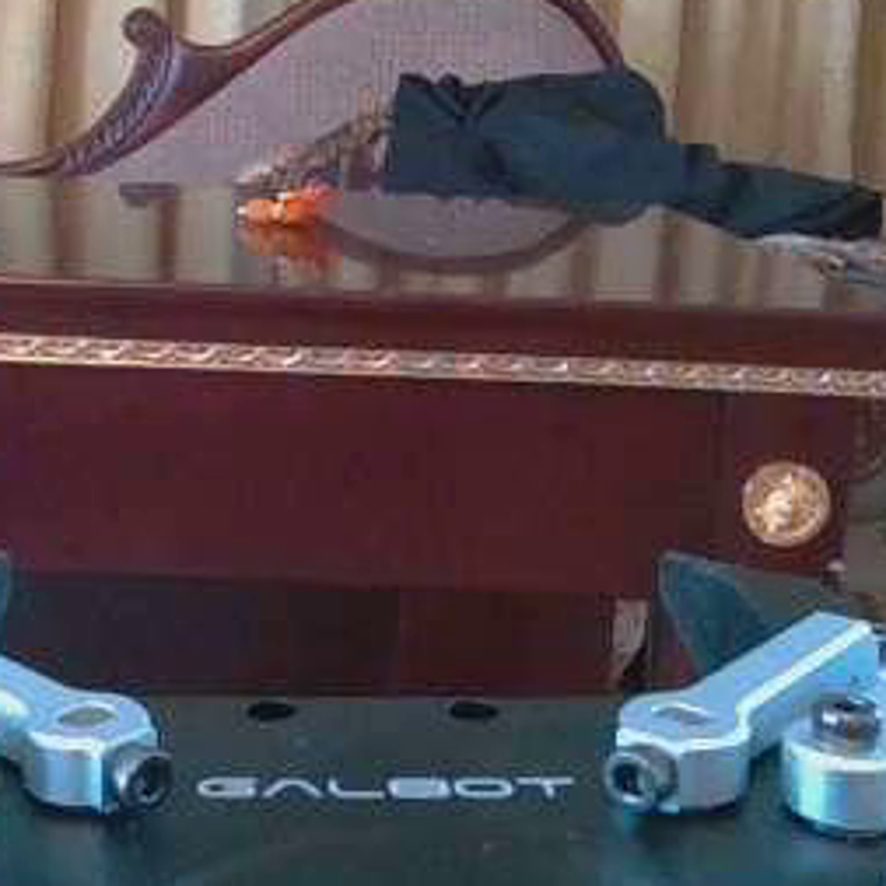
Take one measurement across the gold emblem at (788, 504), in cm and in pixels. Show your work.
Real span ≈ 4.3 cm
Endpoints: (744, 504), (831, 504)
Span in pixels = 831 − 744 = 87 px
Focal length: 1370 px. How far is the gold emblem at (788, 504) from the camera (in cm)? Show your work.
Distance = focal length × real span ÷ span in pixels = 1370 × 4.3 ÷ 87 = 67.7 cm
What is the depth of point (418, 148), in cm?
167.4
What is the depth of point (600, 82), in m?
1.75
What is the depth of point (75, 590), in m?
1.11
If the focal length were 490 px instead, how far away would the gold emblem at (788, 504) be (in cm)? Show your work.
Distance = focal length × real span ÷ span in pixels = 490 × 4.3 ÷ 87 = 24.2 cm
